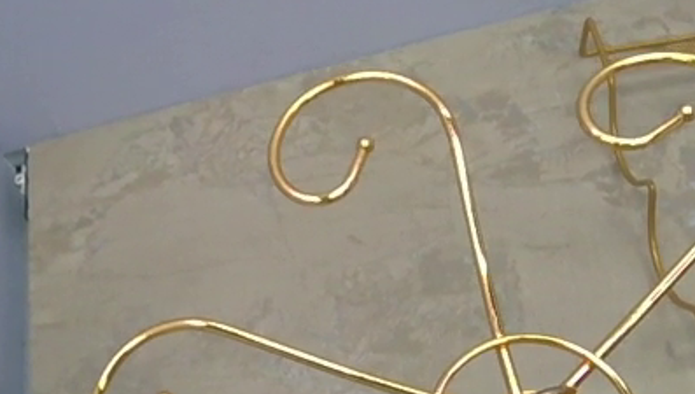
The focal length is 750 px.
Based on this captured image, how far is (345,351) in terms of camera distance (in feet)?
1.83

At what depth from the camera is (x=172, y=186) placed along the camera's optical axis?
2.150ft

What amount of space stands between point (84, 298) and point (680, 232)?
18.34 inches

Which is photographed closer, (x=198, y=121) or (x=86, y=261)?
(x=86, y=261)

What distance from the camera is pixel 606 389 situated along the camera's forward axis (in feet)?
1.73

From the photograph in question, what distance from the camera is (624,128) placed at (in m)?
0.64

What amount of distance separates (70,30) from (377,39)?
269mm

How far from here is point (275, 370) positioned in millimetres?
553

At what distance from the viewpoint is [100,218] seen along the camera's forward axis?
0.64 meters

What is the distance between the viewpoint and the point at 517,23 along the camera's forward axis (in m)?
0.71

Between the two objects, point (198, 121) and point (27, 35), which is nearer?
point (27, 35)

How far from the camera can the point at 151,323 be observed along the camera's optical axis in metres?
0.58

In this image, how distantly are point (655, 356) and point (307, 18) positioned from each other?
0.38 meters

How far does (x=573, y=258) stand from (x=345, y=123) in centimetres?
22.2

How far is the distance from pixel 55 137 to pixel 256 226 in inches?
9.17

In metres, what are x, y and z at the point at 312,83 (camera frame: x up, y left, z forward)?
(0.103, 0.035, 0.703)

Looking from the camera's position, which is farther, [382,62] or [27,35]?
[382,62]

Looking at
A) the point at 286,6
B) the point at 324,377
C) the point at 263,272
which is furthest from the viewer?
the point at 286,6

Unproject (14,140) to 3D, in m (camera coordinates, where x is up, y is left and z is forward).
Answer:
(0.055, 0.320, 0.695)

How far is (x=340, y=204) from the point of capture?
0.63m

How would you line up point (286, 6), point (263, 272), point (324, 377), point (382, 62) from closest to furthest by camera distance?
point (324, 377) → point (263, 272) → point (286, 6) → point (382, 62)

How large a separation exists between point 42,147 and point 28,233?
0.318 feet

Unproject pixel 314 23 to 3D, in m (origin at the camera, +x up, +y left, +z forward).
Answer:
(0.149, 0.032, 0.671)
